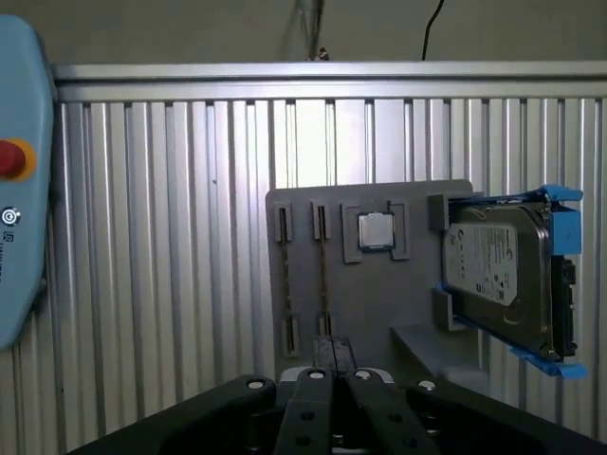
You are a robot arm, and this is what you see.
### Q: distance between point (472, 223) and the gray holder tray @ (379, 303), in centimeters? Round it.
Around 12 cm.

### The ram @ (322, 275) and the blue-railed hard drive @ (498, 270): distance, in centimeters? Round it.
Around 16 cm.

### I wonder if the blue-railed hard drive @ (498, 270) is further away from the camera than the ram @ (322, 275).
Nope.

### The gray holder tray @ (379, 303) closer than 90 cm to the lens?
Yep.

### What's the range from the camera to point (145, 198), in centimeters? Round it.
Around 37 cm.

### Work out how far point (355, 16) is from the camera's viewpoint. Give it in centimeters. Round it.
Around 38 cm.

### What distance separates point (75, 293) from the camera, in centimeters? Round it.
Around 37 cm.

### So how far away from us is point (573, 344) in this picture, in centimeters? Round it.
Around 23 cm.

